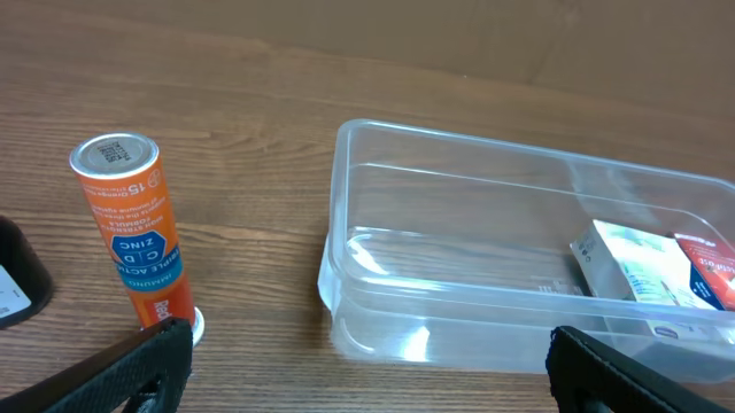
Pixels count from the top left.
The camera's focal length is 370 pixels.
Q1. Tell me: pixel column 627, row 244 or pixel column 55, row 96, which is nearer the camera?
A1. pixel column 627, row 244

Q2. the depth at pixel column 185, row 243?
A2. 0.270m

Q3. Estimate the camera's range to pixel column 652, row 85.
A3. 0.640m

